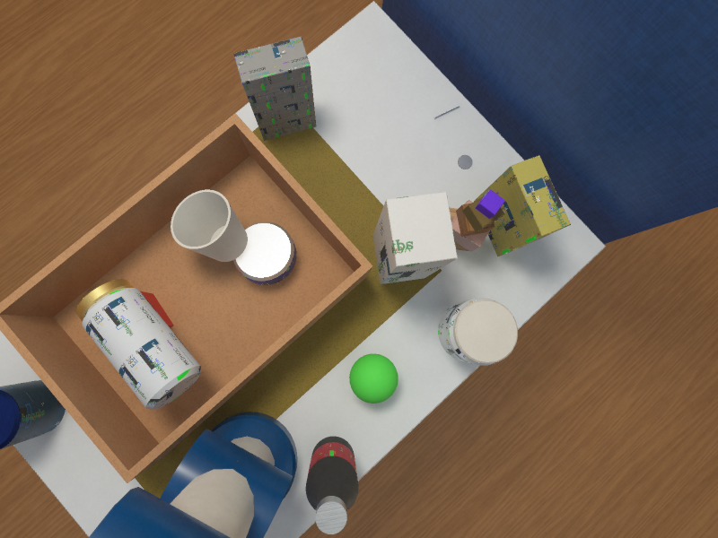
<question>Tell me the distance from the camera to the block at (x=490, y=203).</question>
<answer>Approx. 582 millimetres.</answer>
<question>Between the bottle at (x=332, y=483) and the cup at (x=207, y=224), which is at greater depth?</question>
<answer>The cup.</answer>
<question>From the viewpoint of this shot, is the ball at (x=373, y=378) under 1000 millimetres away? Reply YES or NO.</question>
<answer>YES.</answer>
<question>Which one is closer to the lens, the spot at pixel (x=656, y=200) or the spot at pixel (x=123, y=119), in this image?</question>
<answer>The spot at pixel (x=656, y=200).</answer>
<question>I need to know: is the spot at pixel (x=497, y=303) over 300 millimetres from the camera? Reply YES or NO.</question>
<answer>YES.</answer>
<question>Say how far the cup at (x=207, y=224) is from the bottle at (x=332, y=483).</question>
<answer>Approx. 371 millimetres.</answer>
<question>What is the depth value of the spot at pixel (x=94, y=187)?</question>
<answer>Approx. 1571 millimetres.</answer>
<question>Work out how far the spot at pixel (x=371, y=183) is from the camera's viewpoint.</question>
<answer>Approx. 767 millimetres.</answer>
